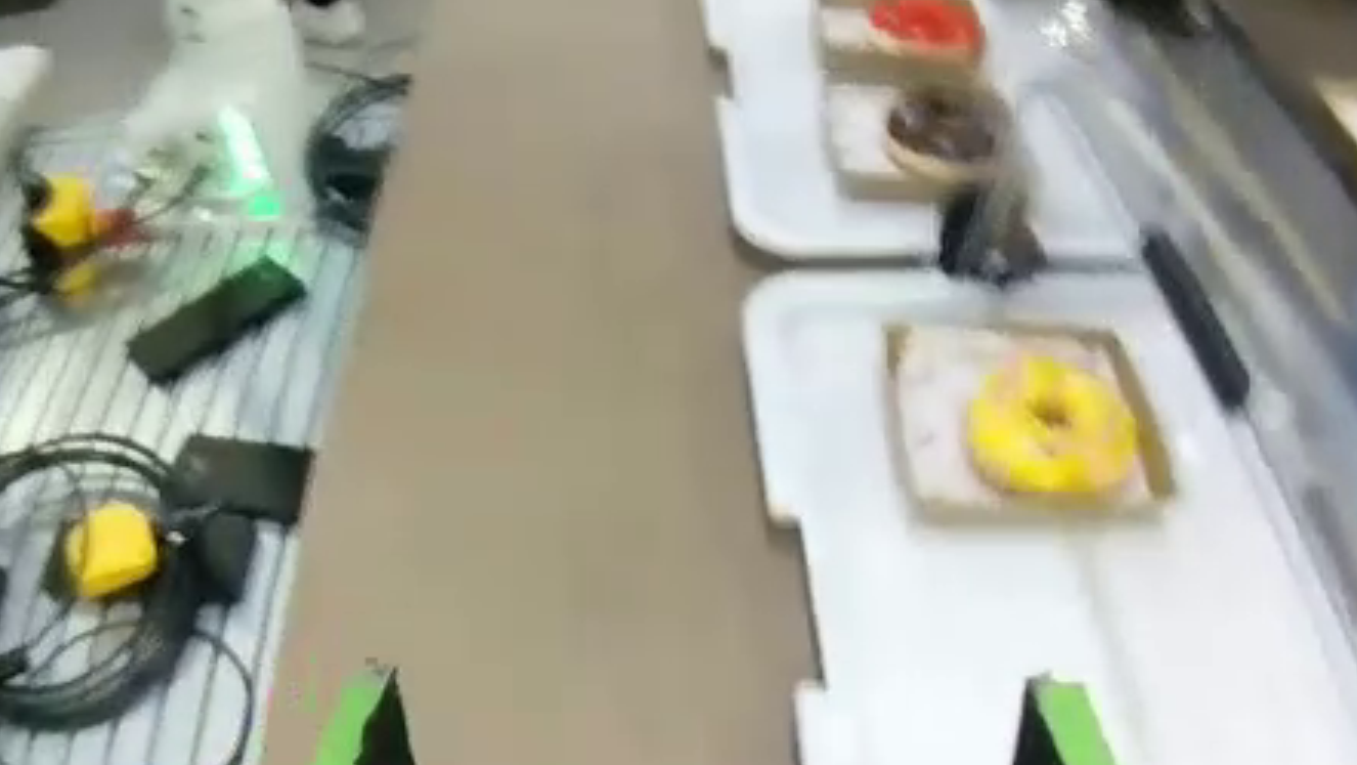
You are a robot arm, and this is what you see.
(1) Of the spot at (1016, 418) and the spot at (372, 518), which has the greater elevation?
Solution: The spot at (1016, 418).
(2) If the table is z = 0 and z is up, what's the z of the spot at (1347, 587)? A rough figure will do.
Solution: 19 cm.
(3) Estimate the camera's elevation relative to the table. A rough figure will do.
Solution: 44 cm.
